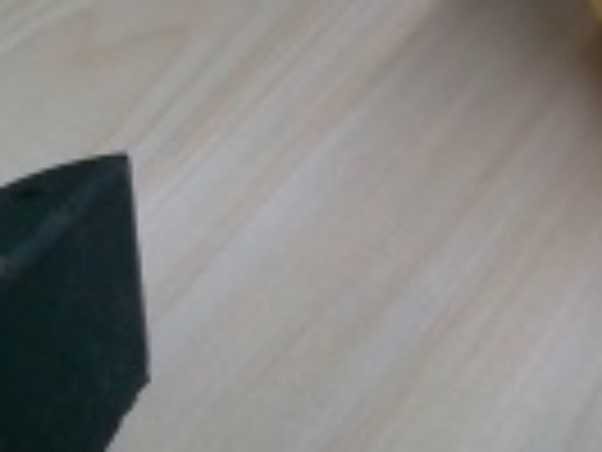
Tell me the distance between the camera and the spot at (125, 120). Give it in centimeters. Number only.
23.7
Tell me the distance between the camera and the spot at (522, 61). Give it in centimeters. Number only.
25.4
Tell me the distance between the camera and the spot at (225, 66). Give it in centimeters. Number only.
24.8
Tell me the distance between the camera and the spot at (34, 107). Give it in centimeters. Number only.
23.8
